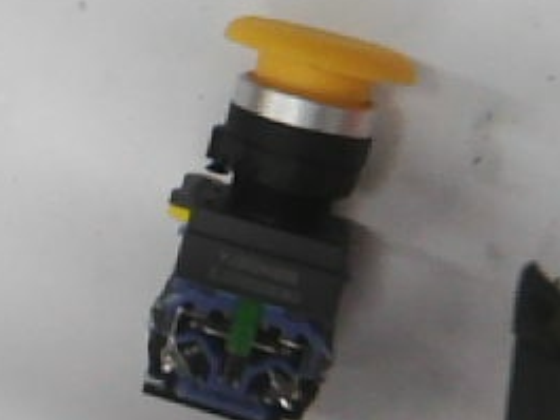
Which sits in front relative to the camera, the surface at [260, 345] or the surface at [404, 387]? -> surface at [260, 345]
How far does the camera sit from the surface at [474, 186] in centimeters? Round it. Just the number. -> 23
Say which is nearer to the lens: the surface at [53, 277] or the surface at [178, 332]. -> surface at [178, 332]
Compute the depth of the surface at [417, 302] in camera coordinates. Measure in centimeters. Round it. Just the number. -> 23
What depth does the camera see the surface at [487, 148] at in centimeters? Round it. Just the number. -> 23
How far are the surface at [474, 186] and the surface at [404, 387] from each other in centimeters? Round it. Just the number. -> 5
